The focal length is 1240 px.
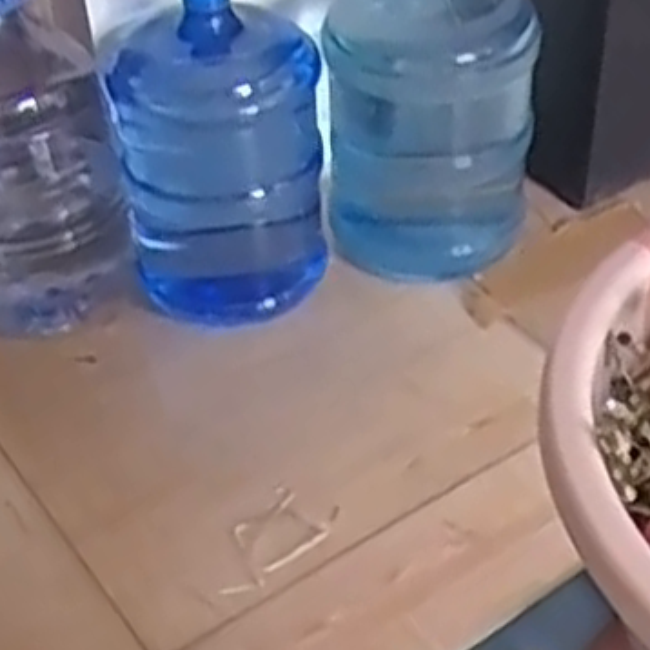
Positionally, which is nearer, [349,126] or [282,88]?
[282,88]

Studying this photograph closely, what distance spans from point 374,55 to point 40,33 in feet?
1.40

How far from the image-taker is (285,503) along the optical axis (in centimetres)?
129.8

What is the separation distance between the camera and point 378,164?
1647 millimetres

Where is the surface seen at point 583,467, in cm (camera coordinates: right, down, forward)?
(9.4, 5.2, 45.5)

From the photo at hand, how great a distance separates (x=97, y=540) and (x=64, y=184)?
1.471ft

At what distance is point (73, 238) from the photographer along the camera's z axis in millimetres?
1505

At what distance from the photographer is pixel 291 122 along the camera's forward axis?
4.639 feet

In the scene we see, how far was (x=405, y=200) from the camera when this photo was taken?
1.62 meters

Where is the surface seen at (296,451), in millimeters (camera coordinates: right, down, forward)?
(-31, 138, 1350)

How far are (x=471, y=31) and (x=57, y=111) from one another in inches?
19.62

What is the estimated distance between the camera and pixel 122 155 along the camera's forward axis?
149.0 cm

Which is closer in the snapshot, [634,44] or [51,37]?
[51,37]

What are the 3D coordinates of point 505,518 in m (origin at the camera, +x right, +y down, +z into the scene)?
(0.183, 0.196, 1.267)

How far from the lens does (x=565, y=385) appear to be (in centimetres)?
48.5

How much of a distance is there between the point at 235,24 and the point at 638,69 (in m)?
0.59

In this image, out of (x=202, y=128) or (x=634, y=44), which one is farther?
(x=634, y=44)

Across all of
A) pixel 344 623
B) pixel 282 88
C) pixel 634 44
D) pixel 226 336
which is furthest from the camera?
pixel 634 44

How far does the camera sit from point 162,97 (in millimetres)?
1443

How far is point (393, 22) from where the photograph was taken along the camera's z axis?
60.71 inches

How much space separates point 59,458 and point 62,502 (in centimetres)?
6.8

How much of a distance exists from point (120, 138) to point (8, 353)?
0.30m

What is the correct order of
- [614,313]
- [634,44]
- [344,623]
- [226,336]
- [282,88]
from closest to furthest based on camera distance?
[614,313], [344,623], [282,88], [226,336], [634,44]
